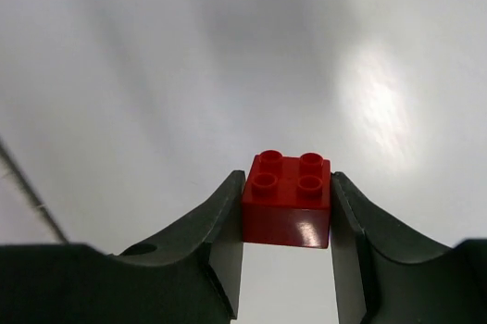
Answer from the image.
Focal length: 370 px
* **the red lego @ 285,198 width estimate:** 0.030 m.
